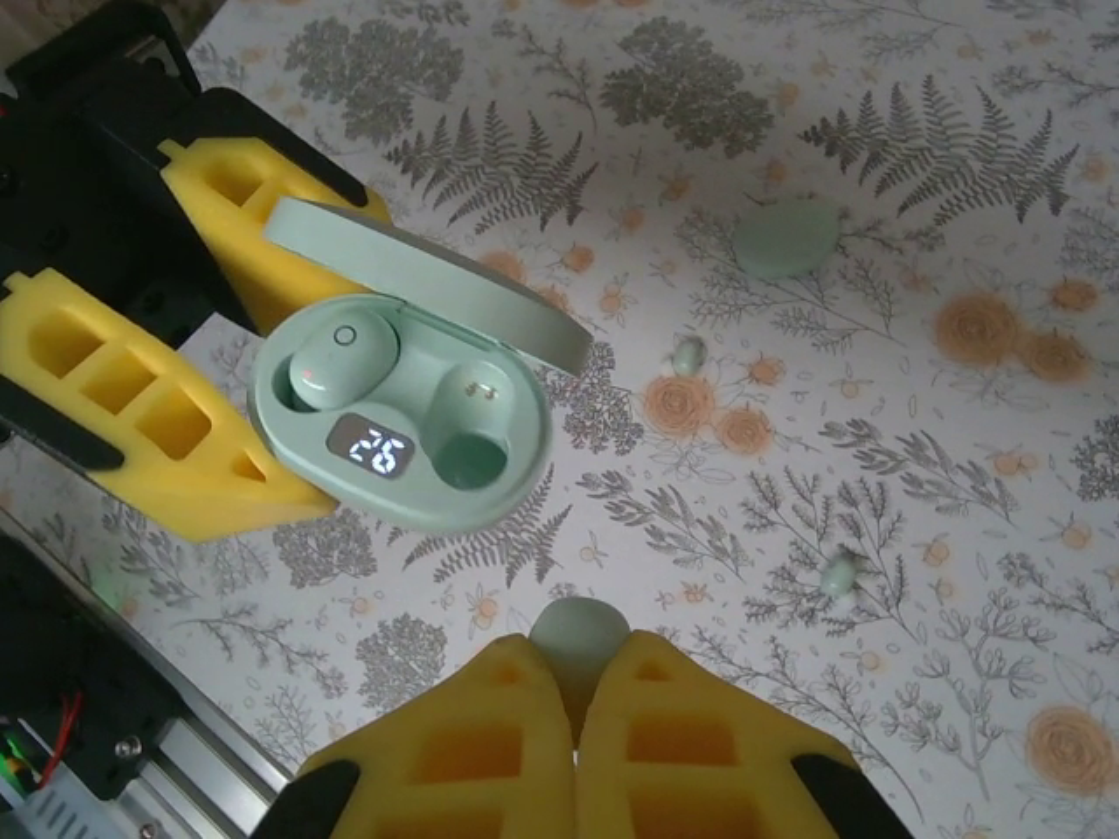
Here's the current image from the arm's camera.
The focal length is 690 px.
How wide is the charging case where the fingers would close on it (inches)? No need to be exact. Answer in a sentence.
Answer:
That'd be about 2 in.
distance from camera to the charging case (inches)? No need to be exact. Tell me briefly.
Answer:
Close to 5 in.
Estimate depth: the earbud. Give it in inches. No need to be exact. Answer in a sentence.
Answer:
It's about 5 in away.
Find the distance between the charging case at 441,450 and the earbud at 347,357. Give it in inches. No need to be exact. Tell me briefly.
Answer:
Close to 1 in.
